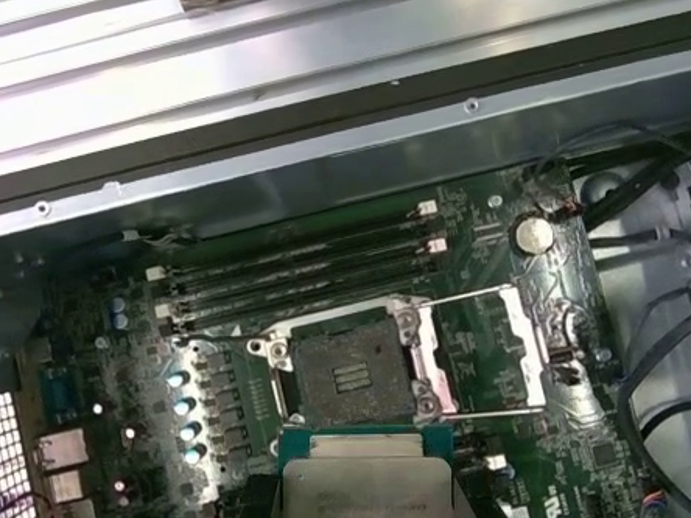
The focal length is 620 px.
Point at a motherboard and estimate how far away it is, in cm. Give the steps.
Location: (265, 357)
Edges: (41, 453), (617, 357)
Apparent size = sqrt((617 - 41)**2 + (453 - 357)**2) = 584 px
Physical size ~ 30.1 cm
Distance = focal length * physical size / apparent size = 620 * 30.1 / 584 = 32.0 cm
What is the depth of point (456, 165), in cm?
30.9
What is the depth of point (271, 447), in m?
0.329
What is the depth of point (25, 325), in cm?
28.5
